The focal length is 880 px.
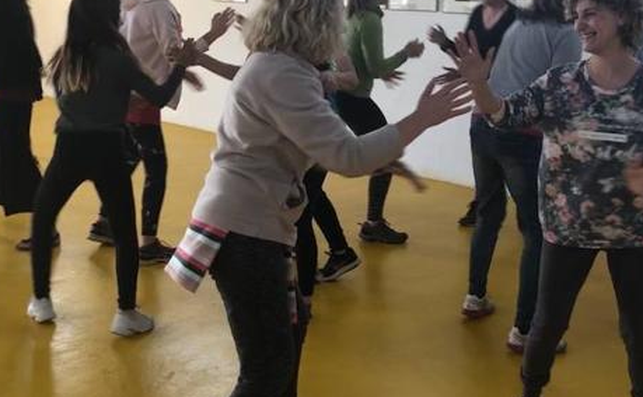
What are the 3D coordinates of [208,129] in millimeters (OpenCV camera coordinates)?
(-1154, -698, 8871)

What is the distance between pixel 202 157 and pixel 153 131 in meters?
3.00

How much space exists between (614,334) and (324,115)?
7.19ft

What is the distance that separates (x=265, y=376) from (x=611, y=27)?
134 centimetres

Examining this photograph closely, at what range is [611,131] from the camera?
7.87ft

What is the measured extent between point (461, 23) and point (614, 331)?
3169mm

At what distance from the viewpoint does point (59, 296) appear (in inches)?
161

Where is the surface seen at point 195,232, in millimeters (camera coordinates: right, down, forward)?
(-312, 83, 2160)

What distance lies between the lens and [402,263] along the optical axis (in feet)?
15.2

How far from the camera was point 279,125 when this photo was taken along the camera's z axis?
6.72ft

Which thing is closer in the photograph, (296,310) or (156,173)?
(296,310)

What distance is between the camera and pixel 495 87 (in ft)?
11.0

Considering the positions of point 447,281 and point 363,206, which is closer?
point 447,281

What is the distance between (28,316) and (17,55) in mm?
1417

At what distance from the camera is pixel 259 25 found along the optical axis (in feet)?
6.90

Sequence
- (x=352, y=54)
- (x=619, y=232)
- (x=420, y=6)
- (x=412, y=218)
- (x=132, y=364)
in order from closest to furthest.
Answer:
(x=619, y=232)
(x=132, y=364)
(x=352, y=54)
(x=412, y=218)
(x=420, y=6)

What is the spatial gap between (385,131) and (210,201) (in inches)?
18.2

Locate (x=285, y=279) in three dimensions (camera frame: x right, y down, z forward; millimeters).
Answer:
(-92, 205, 2211)

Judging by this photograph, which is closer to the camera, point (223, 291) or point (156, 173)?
point (223, 291)

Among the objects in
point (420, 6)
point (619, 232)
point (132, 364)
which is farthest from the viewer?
point (420, 6)

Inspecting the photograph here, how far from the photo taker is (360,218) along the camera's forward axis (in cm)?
548

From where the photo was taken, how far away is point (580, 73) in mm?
2464

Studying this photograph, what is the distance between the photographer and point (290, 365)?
2237mm
